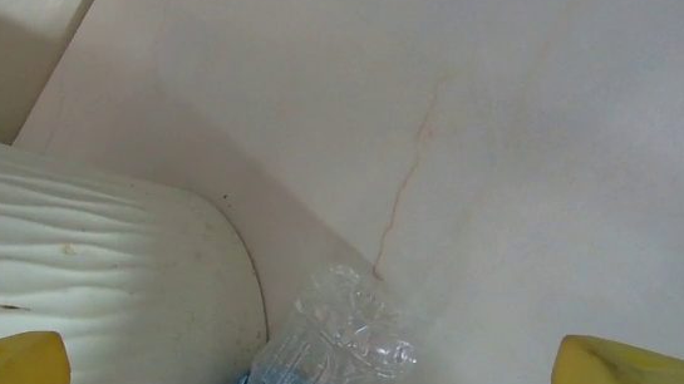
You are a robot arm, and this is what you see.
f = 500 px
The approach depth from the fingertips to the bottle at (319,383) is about 7.8 cm.
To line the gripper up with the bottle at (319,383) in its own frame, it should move 0.4 cm right and 9.6 cm down.
